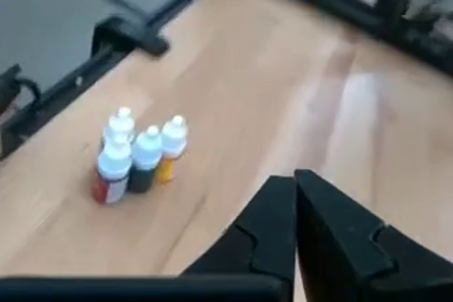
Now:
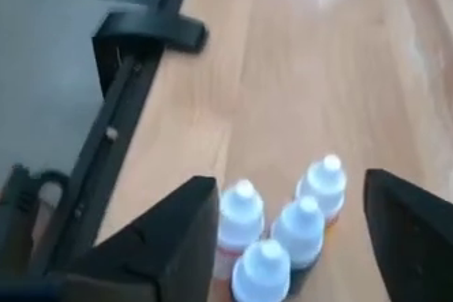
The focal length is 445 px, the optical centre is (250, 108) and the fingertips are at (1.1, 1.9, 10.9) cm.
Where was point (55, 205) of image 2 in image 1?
[26, 104]
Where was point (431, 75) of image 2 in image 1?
[305, 124]
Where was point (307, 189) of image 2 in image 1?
[162, 131]
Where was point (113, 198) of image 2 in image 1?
[60, 114]
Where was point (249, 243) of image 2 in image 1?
[117, 143]
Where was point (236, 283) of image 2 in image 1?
[100, 158]
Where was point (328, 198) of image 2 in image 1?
[169, 139]
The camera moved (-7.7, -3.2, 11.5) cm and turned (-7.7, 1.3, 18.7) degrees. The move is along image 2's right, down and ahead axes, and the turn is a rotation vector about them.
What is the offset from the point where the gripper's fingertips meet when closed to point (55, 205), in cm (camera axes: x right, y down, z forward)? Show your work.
In image 1: (26, 104)
Lens distortion: small
With the camera's turn undone = (26, 104) rotated by (7.7, -1.3, -18.7) degrees = (15, 119)
Shift in y = 119 − 205 = -86 px
Pixels from centre = 119 − 108 = 11 px
Depth = (focal length × move down − pixels from centre × move ahead) ÷ shift = (445 × (-3.2) − 11 × 11.5) ÷ (-86) = (-1424 − 126.5) ÷ (-86) = -1550.5 ÷ (-86) = 18.0 cm
Right of the camera = (x − centre x) × depth ÷ focal length = (55 − 250) × 18.0 ÷ 445 = -7.9 cm
Down from the camera = (y − centre y) × depth ÷ focal length = (205 − 108) × 18.0 ÷ 445 = 3.9 cm
From the fingertips = (right, down, depth) − fingertips = (-7.9, 3.9, 18.0) − (1.1, 1.9, 10.9) = (-9.0, 2.0, 7.1) cm
Is that point where the fingertips would close? no
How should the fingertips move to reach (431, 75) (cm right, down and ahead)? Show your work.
In image 1: (305, 124)
Lens distortion: small
With the camera's turn undone = (305, 124) rotated by (7.7, -1.3, -18.7) degrees = (288, 48)
Shift in x = 288 − 431 = -143 px
Pixels from centre = 288 − 250 = 38 px
Depth = (focal length × move right − pixels from centre × move ahead) ÷ shift = (445 × (-7.7) − 38 × 11.5) ÷ (-143) = (-3426.5 − 437) ÷ (-143) = -3863.5 ÷ (-143) = 27.0 cm
Right of the camera = (x − centre x) × depth ÷ focal length = (431 − 250) × 27.0 ÷ 445 = 11.0 cm
Down from the camera = (y − centre y) × depth ÷ focal length = (75 − 108) × 27.0 ÷ 445 = -2.0 cm
From the fingertips = (right, down, depth) − fingertips = (11.0, -2.0, 27.0) − (1.1, 1.9, 10.9) = (9.9, -3.9, 16.1) cm
Is that point where the fingertips would close? no
